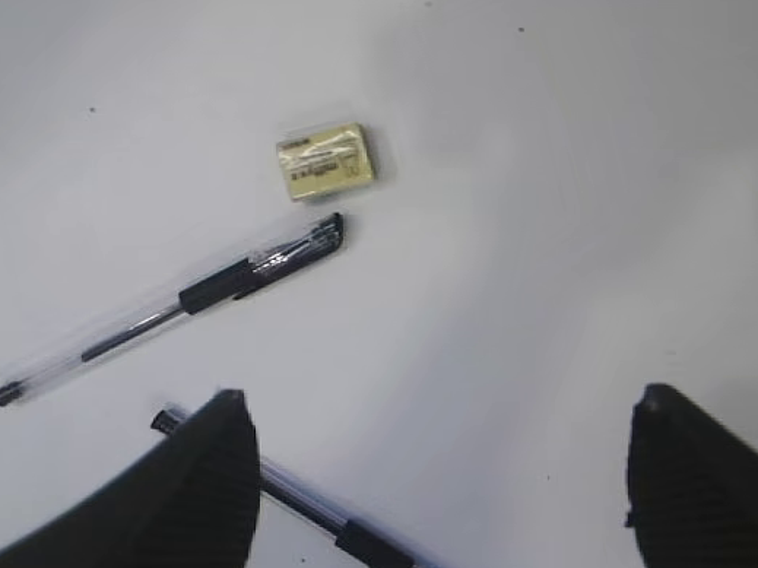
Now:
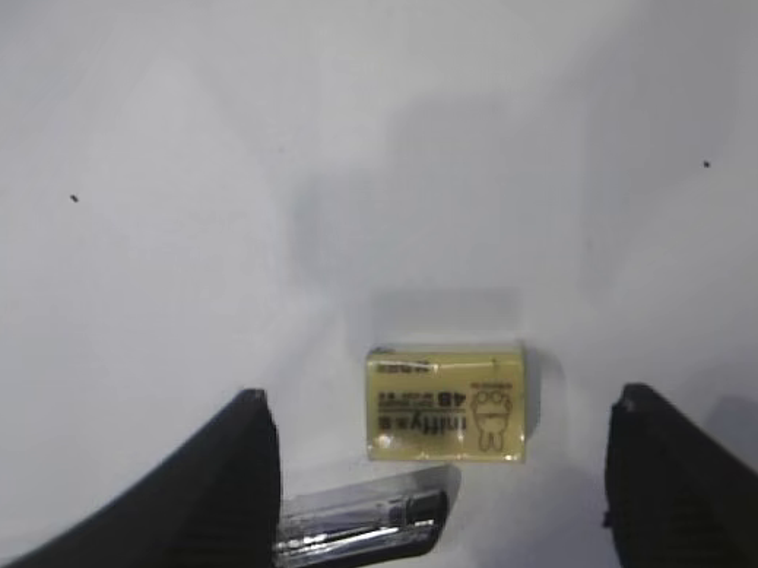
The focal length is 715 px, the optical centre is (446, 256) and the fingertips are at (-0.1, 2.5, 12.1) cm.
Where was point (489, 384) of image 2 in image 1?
[343, 140]
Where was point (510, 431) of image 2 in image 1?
[361, 163]
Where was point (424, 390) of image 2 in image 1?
[310, 153]
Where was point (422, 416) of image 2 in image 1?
[313, 167]
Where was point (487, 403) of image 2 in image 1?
[344, 151]
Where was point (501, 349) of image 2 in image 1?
[346, 123]
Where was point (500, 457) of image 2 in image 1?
[359, 178]
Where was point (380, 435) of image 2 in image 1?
[293, 184]
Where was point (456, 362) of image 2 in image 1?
[323, 136]
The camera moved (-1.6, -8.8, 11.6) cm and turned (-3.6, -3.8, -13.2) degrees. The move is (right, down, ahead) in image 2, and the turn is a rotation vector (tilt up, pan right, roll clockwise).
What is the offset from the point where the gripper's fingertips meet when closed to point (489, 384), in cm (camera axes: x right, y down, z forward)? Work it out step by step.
Same point in image 1: (343, 140)
Lens distortion: small
With the camera's turn undone = (343, 140) rotated by (3.6, 3.8, 13.2) degrees = (424, 79)
Parallax in y = 79 − 384 = -305 px
Pixels from centre = 79 − 256 = -177 px
Depth = (focal length × move down − pixels from centre × move ahead) ÷ parallax = (715 × (-8.8) − (-177) × 11.6) ÷ (-305) = (-6292 − (-2053.2)) ÷ (-305) = -4238.8 ÷ (-305) = 13.9 cm
Right of the camera = (x − centre x) × depth ÷ focal length = (489 − 446) × 13.9 ÷ 715 = 0.8 cm
Down from the camera = (y − centre y) × depth ÷ focal length = (384 − 256) × 13.9 ÷ 715 = 2.5 cm
From the fingertips = (right, down, depth) − fingertips = (0.8, 2.5, 13.9) − (-0.1, 2.5, 12.1) = (0.9, 0.0, 1.8) cm
If I closed now, would that point be between the fingertips? no
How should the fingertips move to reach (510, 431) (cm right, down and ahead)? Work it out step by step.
Same point in image 1: (361, 163)
Lens distortion: small
With the camera's turn undone = (361, 163) rotated by (3.6, 3.8, 13.2) degrees = (436, 106)
Parallax in y = 106 − 431 = -325 px
Pixels from centre = 106 − 256 = -150 px
Depth = (focal length × move down − pixels from centre × move ahead) ÷ parallax = (715 × (-8.8) − (-150) × 11.6) ÷ (-325) = (-6292 − (-1740)) ÷ (-325) = -4552 ÷ (-325) = 14.0 cm
Right of the camera = (x − centre x) × depth ÷ focal length = (510 − 446) × 14.0 ÷ 715 = 1.3 cm
Down from the camera = (y − centre y) × depth ÷ focal length = (431 − 256) × 14.0 ÷ 715 = 3.4 cm
From the fingertips = (right, down, depth) − fingertips = (1.3, 3.4, 14.0) − (-0.1, 2.5, 12.1) = (1.4, 0.9, 1.9) cm
If I closed now, would that point be between the fingertips? maybe
